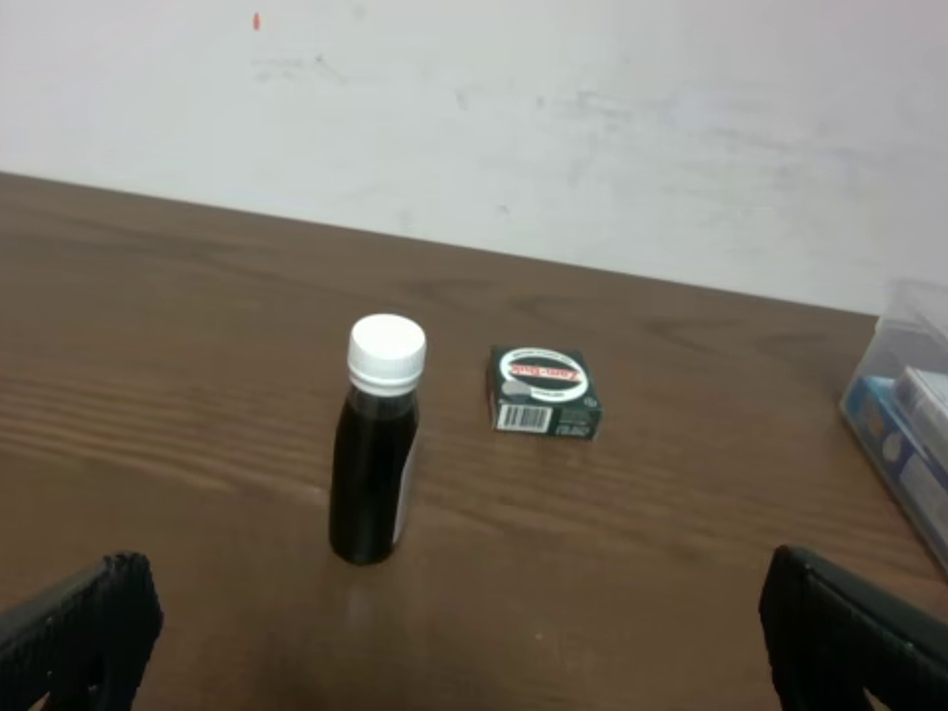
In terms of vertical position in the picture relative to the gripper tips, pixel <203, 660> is further down.
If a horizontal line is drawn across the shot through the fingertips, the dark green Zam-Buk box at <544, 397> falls above it.
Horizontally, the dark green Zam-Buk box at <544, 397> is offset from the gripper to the right.
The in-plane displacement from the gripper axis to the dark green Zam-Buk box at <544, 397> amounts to 0.058 m right and 0.117 m down.
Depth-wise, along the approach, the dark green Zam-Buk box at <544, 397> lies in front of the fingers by 0.261 m.
